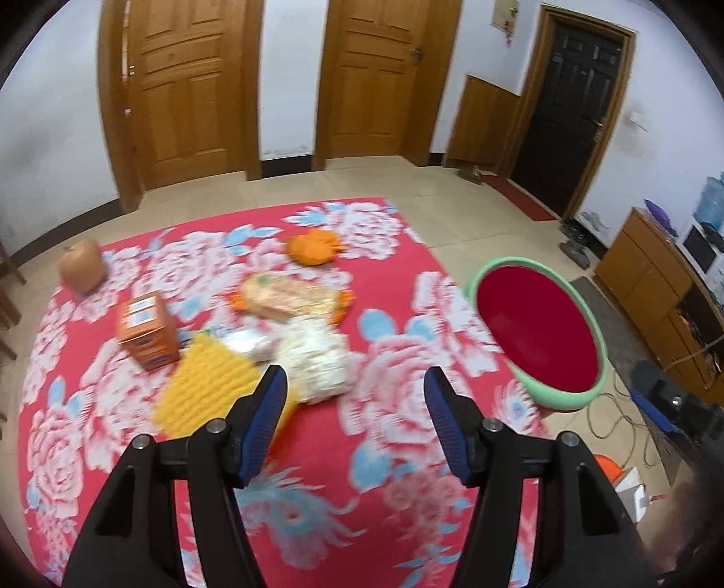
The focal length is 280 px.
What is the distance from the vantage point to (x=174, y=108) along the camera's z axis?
1.16 metres

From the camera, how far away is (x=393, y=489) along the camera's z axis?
16.0cm

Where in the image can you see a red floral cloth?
(389, 434)

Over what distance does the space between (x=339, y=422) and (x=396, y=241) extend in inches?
9.41

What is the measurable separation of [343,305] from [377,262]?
0.09 metres

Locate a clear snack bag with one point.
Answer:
(290, 296)

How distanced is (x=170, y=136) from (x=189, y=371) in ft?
6.41

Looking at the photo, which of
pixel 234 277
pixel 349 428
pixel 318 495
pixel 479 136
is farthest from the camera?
pixel 479 136

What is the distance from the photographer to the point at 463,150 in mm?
2099

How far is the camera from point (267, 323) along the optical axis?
244mm

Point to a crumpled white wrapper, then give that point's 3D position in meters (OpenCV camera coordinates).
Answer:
(317, 358), at (-0.027, 0.038, 0.178)

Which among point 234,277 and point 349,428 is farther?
point 234,277

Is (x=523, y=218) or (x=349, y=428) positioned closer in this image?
(x=349, y=428)

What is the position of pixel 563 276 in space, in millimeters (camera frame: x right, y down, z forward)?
(1225, -134, 1327)

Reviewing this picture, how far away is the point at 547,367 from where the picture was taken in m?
0.41

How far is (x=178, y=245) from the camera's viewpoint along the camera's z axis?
0.30 m

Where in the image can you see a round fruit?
(84,267)

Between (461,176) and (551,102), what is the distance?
1.28 metres

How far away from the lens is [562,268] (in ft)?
4.55

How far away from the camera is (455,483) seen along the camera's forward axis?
164 millimetres

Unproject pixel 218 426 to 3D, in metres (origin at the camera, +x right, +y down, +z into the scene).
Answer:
(-0.042, 0.039, 0.071)

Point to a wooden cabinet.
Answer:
(652,281)

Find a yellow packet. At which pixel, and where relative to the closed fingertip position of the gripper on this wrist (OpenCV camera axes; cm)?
[208, 385], offset (-9.6, 2.1, 2.4)
